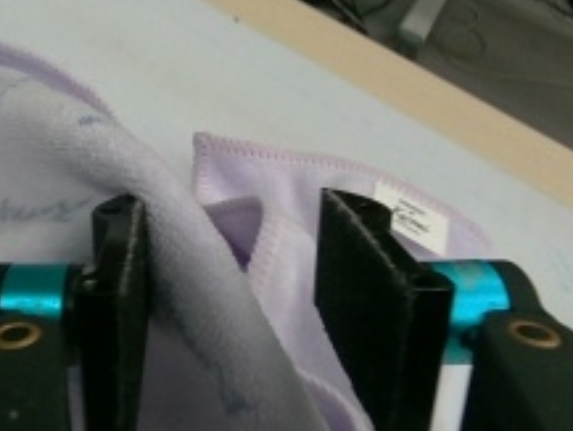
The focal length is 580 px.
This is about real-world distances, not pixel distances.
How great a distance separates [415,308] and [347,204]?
0.030 metres

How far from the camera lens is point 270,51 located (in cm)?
29.3

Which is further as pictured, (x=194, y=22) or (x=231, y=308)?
(x=194, y=22)

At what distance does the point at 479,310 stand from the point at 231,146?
0.429ft

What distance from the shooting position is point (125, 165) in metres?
0.120

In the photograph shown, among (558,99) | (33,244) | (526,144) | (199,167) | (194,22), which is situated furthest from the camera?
(558,99)

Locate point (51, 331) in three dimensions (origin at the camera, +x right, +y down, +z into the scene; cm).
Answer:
(-2.8, 1.4, 6.4)

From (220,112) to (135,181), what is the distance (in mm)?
144

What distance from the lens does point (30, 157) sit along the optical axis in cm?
13.3

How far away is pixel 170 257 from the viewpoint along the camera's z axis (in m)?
0.103

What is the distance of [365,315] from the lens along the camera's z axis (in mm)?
93

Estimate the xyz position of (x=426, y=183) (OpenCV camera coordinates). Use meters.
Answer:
(0.059, -0.014, 0.268)

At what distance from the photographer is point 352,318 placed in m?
0.098

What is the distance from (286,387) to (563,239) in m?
0.216

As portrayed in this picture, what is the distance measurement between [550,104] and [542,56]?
0.205 m

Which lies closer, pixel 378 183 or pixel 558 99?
pixel 378 183

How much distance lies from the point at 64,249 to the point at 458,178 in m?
0.196

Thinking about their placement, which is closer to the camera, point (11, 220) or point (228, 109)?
point (11, 220)

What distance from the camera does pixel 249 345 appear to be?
0.304 ft

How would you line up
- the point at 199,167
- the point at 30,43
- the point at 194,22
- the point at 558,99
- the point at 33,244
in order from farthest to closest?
the point at 558,99, the point at 194,22, the point at 30,43, the point at 199,167, the point at 33,244

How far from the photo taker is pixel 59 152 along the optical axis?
129 mm

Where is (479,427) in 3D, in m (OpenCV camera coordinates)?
(0.023, 0.026, 0.074)

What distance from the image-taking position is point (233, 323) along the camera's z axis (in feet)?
0.309
